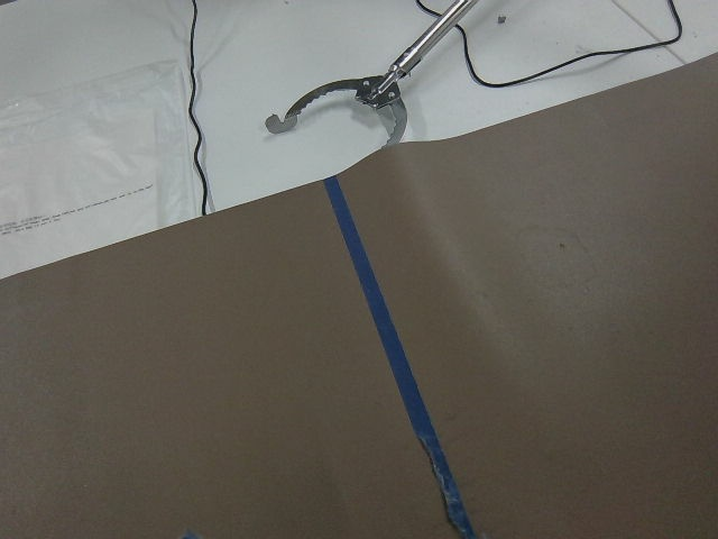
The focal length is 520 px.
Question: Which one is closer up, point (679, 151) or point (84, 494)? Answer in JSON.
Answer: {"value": "point (84, 494)"}

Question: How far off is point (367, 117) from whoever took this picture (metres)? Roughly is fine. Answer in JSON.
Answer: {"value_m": 0.57}

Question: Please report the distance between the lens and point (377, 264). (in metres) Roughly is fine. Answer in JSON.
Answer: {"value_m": 0.33}

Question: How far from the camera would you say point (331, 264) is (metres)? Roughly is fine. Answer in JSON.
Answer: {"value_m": 0.34}

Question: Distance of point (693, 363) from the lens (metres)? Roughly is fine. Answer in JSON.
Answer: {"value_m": 0.27}

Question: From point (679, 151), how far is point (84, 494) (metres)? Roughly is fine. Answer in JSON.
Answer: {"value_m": 0.42}

